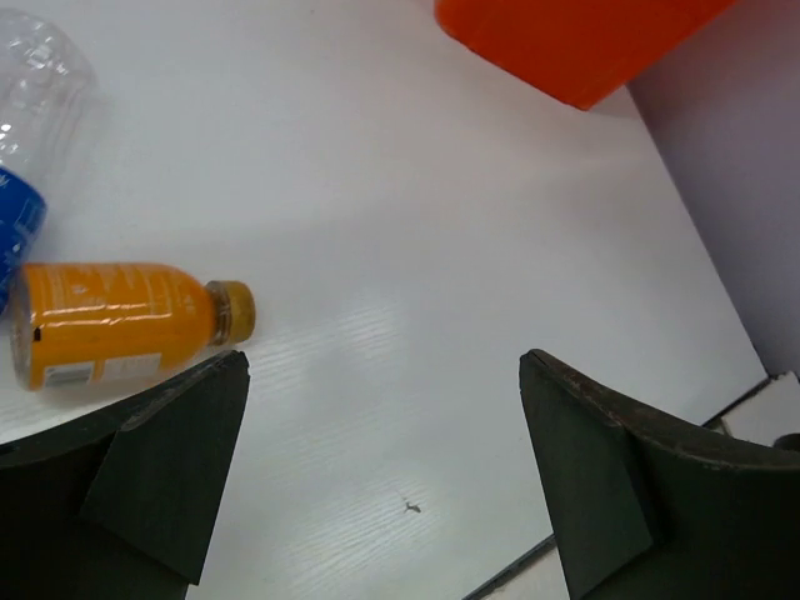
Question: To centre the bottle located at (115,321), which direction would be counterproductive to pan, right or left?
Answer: Right.

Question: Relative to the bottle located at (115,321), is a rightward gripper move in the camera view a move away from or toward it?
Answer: Away from.

